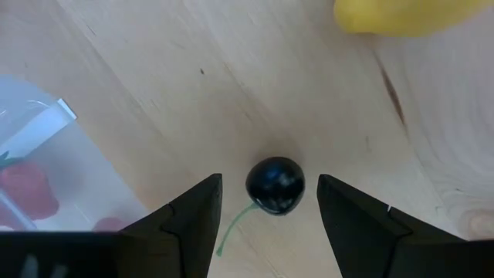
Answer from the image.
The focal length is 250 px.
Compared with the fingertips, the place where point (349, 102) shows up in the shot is higher.
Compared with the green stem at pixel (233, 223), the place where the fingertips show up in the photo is higher.
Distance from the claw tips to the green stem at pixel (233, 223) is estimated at 4 cm.
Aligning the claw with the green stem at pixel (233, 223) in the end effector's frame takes 2 cm to the left and 3 cm down.
